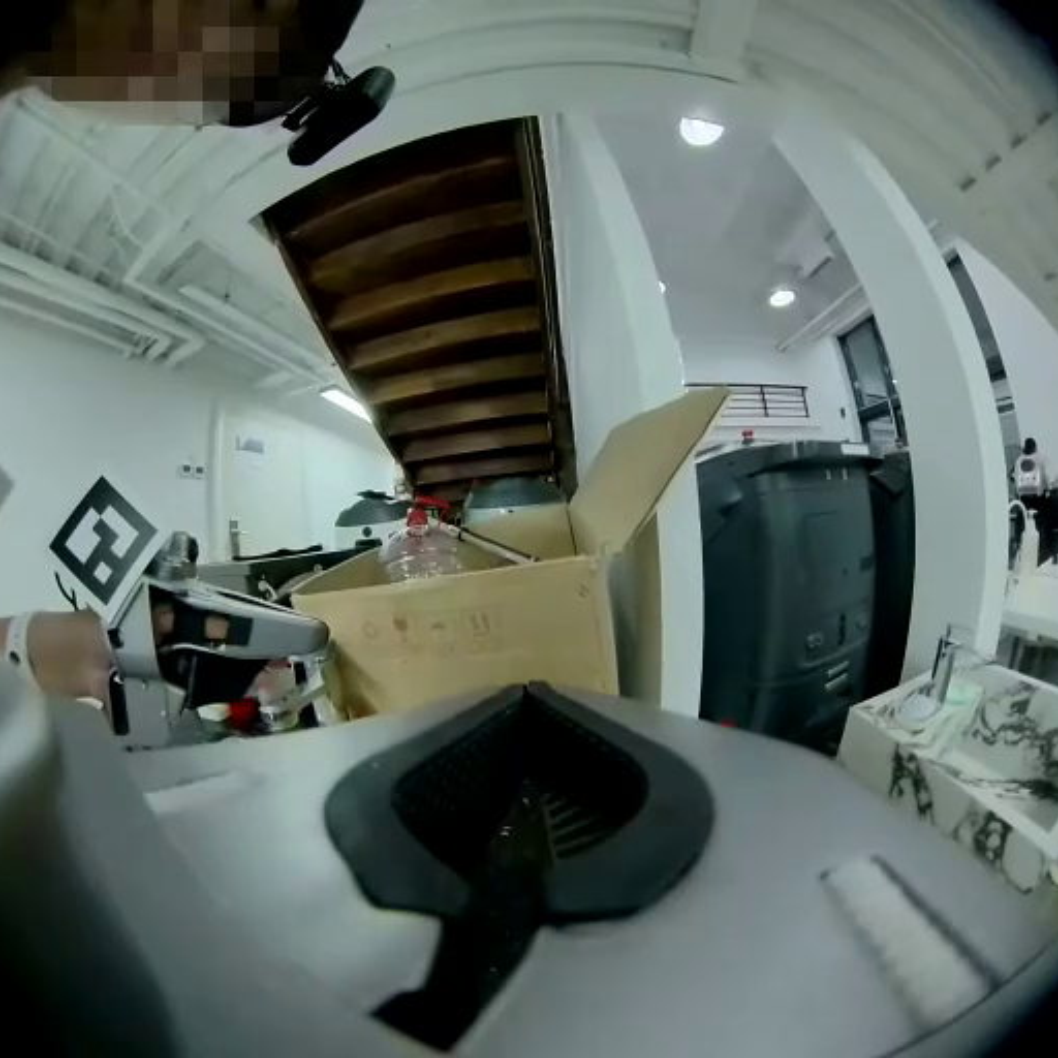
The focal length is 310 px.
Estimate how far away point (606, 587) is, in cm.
39.3
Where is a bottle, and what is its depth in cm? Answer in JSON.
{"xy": [420, 552], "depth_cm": 77.9}
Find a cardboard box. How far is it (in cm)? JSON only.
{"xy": [414, 645], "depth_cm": 42.8}
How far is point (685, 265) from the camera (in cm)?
401.5
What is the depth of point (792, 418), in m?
5.110
